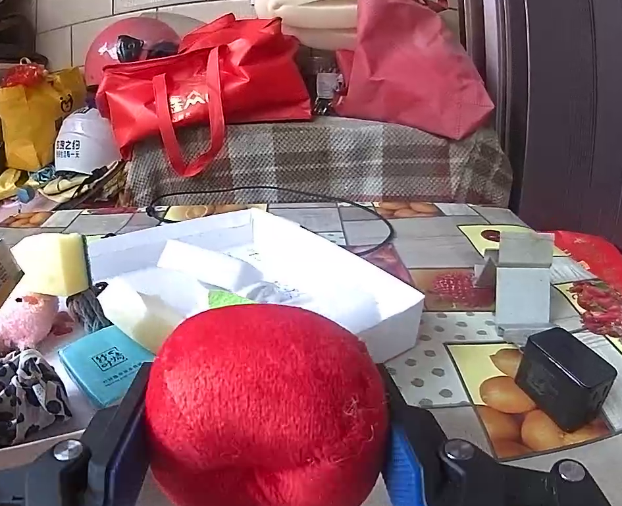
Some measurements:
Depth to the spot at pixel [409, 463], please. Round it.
approx. 8 centimeters
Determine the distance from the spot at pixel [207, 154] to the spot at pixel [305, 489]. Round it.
approx. 65 centimeters
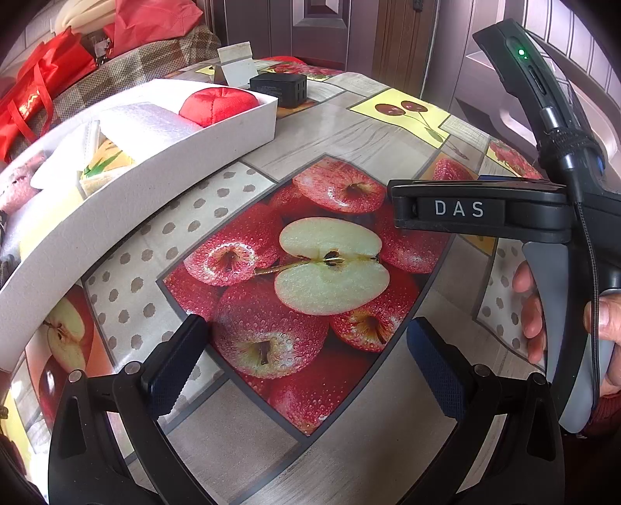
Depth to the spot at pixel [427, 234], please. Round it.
approx. 14 centimeters
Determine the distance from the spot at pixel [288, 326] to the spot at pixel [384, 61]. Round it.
approx. 51 centimeters
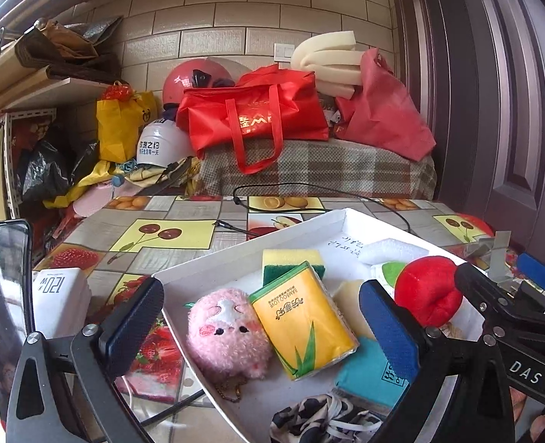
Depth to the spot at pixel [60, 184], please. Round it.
approx. 54 centimeters
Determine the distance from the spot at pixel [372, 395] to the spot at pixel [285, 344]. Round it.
approx. 7 centimeters
